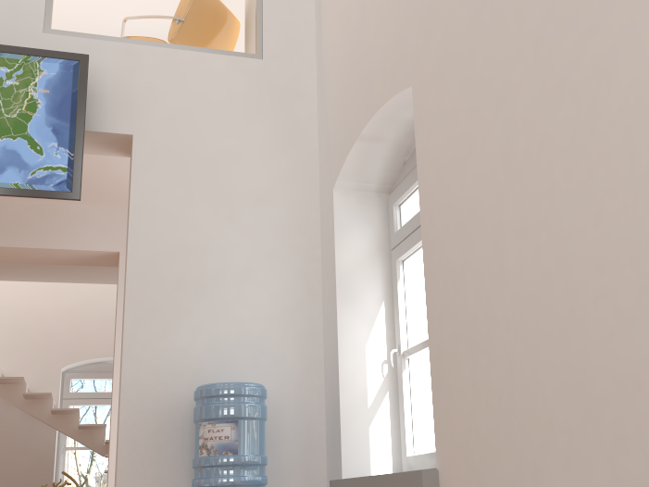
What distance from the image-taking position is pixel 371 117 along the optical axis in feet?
13.5

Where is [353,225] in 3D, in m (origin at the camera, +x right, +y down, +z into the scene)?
(0.17, -0.10, 4.75)

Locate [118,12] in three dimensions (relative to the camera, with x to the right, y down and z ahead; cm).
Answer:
(-126, -142, 512)

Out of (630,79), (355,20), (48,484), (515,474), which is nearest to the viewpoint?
(630,79)

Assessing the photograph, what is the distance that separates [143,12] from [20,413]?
264 inches

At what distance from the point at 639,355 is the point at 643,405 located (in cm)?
12

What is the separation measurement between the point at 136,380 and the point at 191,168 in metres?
1.27

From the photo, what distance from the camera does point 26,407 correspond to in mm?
9686

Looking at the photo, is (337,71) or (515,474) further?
(337,71)

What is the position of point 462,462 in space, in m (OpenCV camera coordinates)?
(0.49, 0.77, 2.89)

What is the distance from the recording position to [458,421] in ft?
9.63

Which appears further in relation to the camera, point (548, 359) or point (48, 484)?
point (48, 484)

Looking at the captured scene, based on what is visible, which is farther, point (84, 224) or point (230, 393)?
point (84, 224)

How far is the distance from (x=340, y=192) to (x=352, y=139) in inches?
17.2

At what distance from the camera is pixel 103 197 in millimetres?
7023

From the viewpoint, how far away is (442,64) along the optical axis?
3254mm

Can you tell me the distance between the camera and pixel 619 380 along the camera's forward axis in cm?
201

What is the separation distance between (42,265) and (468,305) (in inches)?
275

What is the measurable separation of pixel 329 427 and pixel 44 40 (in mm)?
2792

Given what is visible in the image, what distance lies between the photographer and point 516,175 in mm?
2599

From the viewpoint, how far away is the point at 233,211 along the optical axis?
4912 mm

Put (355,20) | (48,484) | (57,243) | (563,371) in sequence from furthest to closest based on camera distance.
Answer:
(48,484) → (57,243) → (355,20) → (563,371)

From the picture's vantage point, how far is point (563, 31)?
2.36m
